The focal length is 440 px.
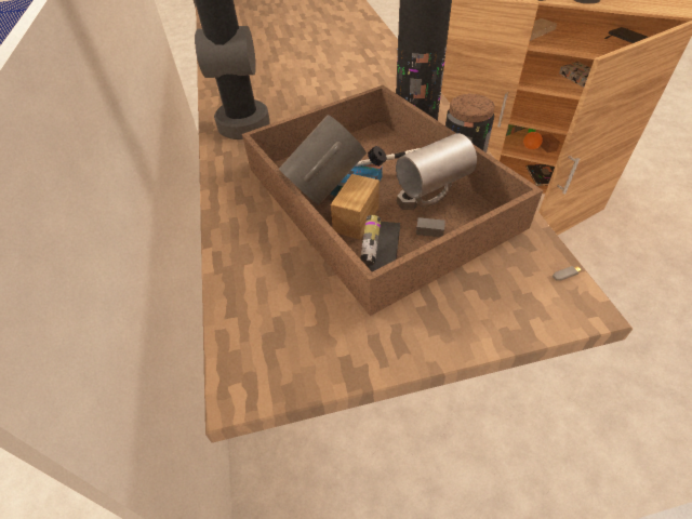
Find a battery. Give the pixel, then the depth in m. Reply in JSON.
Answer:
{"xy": [370, 240], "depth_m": 0.618}

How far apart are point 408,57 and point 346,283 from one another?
0.441 metres

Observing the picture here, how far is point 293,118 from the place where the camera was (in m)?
0.803

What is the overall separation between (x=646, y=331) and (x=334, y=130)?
4.266 ft

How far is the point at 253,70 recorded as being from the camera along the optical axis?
0.835 m

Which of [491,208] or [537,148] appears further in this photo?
[537,148]

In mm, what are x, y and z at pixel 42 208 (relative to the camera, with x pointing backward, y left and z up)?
(-518, 354, 60)

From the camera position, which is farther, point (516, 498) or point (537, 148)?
point (537, 148)

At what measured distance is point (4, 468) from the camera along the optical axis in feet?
3.976

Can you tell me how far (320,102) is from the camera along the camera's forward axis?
990mm

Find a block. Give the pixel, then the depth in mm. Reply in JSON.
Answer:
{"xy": [430, 227], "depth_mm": 676}

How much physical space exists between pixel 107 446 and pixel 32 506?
2.879 ft

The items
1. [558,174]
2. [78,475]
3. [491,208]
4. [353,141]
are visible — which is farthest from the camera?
[558,174]

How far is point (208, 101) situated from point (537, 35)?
1.217 m

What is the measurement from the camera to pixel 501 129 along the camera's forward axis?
175.0 cm

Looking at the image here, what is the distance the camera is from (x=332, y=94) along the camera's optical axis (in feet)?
3.316

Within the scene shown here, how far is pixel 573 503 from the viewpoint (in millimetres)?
1094

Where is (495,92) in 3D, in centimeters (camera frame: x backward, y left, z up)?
(-166.1, -56.1, 62.5)

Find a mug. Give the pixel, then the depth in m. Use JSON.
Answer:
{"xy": [436, 168], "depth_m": 0.653}

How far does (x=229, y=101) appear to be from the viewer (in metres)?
0.861
